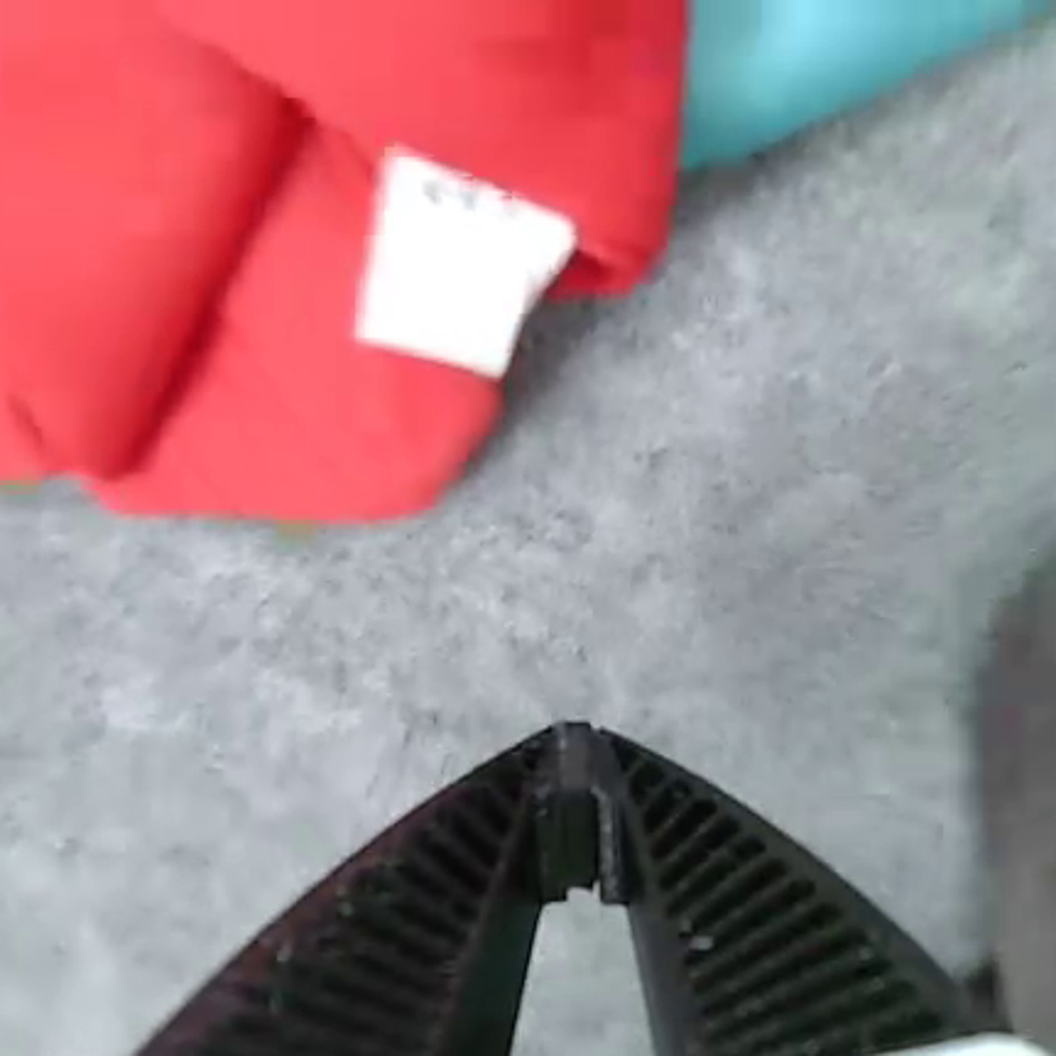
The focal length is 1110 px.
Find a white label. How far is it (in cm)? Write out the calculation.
Pixel: (464, 258)
Endpoints: (436, 360), (484, 185)
Apparent size = sqrt((484 - 436)^2 + (360 - 185)^2) = 181 px
Real size: about 1.7 cm
Depth = focal length * real size / apparent size = 1110 * 1.7 / 181 = 10.4 cm
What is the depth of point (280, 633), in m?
0.158
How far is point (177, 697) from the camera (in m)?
0.162
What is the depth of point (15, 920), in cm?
18.0
